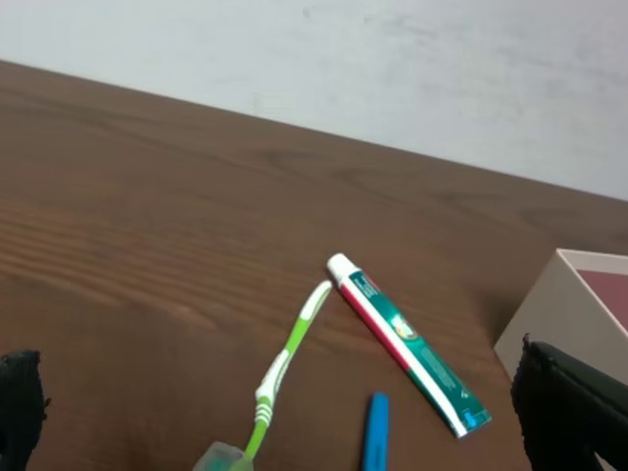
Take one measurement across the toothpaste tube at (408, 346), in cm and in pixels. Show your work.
Actual size ≈ 14.5 cm
Endpoints: (334, 255), (475, 428)
Size in pixels = √((475 − 334)² + (428 − 255)²) = 223 px
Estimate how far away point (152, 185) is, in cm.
44.7
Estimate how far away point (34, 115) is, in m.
0.517
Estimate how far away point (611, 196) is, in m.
0.622
